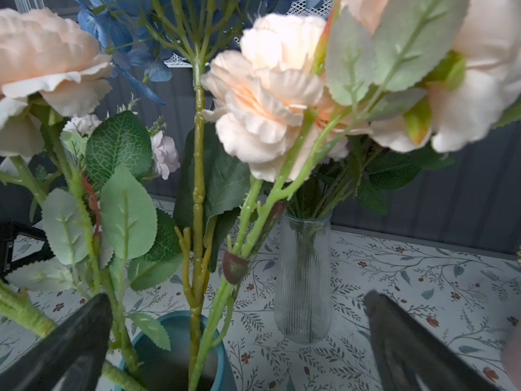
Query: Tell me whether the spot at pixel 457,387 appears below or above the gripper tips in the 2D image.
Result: Below.
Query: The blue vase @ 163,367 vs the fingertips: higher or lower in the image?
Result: Lower.
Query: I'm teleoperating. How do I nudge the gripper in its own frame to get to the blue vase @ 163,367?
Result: Left by 6.1 cm; down by 12.9 cm; forward by 4.7 cm.
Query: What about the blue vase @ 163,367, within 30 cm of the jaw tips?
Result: Yes.
